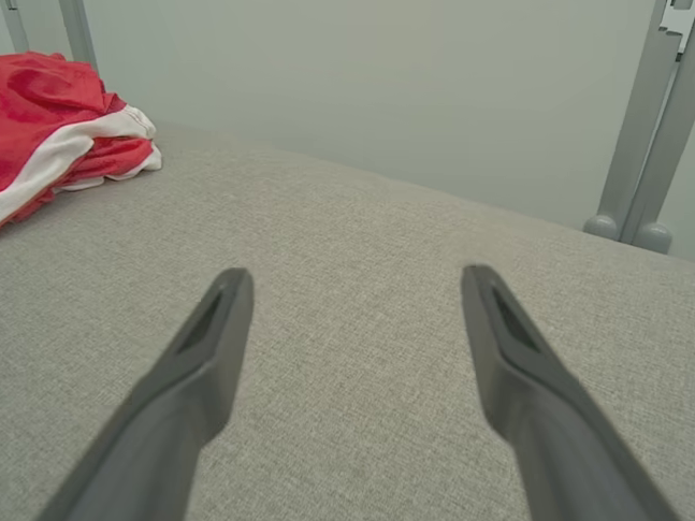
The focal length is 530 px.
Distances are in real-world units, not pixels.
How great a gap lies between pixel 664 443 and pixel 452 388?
0.09 m

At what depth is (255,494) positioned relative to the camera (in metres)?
0.20

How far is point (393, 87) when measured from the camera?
657 mm

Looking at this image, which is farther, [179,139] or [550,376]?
[179,139]

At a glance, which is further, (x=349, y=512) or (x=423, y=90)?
(x=423, y=90)

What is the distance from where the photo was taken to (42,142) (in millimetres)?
354

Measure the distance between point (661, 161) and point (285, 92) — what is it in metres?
0.48

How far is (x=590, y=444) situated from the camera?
0.07 m

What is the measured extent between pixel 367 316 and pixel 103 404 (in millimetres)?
129

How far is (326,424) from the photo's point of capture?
21.9cm

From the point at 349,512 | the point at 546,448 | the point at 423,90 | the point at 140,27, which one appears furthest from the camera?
the point at 140,27

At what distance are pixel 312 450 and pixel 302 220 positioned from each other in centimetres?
18.1

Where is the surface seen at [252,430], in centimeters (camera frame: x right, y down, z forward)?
(-3.8, 6.9, 21.6)

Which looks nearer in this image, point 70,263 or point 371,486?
point 371,486

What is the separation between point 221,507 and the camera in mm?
191

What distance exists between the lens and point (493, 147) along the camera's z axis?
0.64 m

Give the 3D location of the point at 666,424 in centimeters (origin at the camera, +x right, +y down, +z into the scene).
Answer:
(13.3, 6.9, 22.4)

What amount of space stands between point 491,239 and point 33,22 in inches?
32.72

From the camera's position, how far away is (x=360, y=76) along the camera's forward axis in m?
0.67

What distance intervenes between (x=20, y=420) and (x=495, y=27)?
563 millimetres

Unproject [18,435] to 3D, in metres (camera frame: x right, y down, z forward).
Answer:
(-0.136, 0.073, 0.217)

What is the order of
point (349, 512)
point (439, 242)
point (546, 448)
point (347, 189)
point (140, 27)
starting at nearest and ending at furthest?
point (546, 448) < point (349, 512) < point (439, 242) < point (347, 189) < point (140, 27)

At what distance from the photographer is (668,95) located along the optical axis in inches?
20.95
